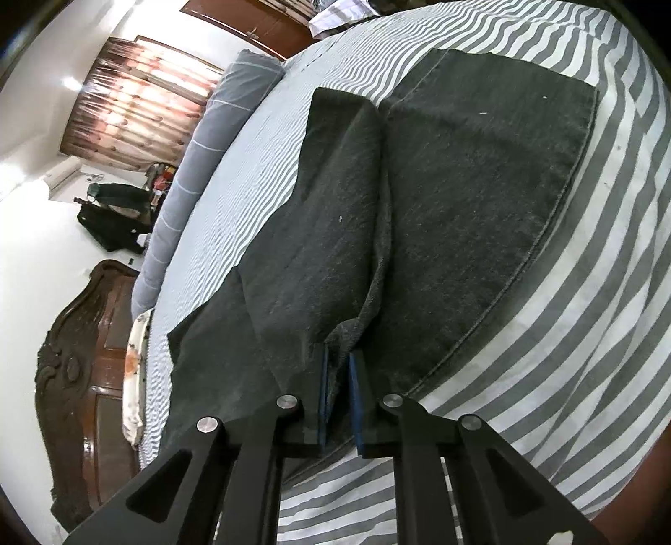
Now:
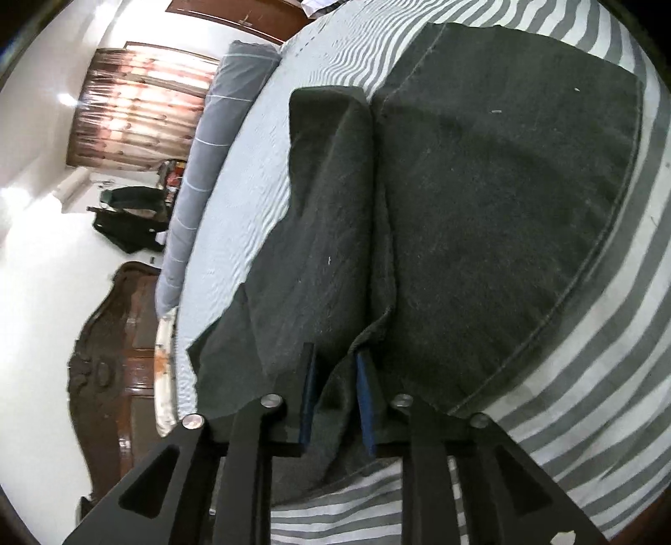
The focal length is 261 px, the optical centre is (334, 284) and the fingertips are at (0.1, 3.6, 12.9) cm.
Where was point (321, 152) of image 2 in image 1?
[333, 143]
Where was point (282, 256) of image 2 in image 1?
[282, 236]
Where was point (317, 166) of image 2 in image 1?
[327, 155]
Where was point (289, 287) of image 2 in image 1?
[292, 256]
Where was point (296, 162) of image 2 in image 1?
[308, 152]
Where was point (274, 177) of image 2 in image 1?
[277, 173]
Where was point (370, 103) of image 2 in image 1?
[378, 109]
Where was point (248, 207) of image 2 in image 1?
[244, 202]
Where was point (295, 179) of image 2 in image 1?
[305, 166]
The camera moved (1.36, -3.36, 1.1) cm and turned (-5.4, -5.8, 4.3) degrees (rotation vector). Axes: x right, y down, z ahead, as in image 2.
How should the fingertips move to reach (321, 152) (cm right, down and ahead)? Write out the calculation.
Match in image 1: (333, 143)
Lens distortion: too large to triangulate
Estimated depth ~ 15.6 cm
Right of the camera ~ -0.8 cm
Down from the camera ~ -8.7 cm
From the fingertips = (right, down, depth) - fingertips = (-0.8, -8.7, 15.6) - (0.1, 3.6, 12.9) = (-0.9, -12.3, 2.7) cm
If I closed now, would that point be between the fingertips? no
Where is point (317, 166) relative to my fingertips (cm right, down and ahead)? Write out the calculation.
Match in image 1: (327, 155)
Lens distortion: too large to triangulate
Estimated depth ~ 15.9 cm
Right of the camera ~ -1.1 cm
Down from the camera ~ -7.8 cm
From the fingertips = (right, down, depth) - fingertips = (-1.1, -7.8, 15.9) - (0.1, 3.6, 12.9) = (-1.2, -11.4, 3.0) cm
If I closed now, would that point be between the fingertips? no
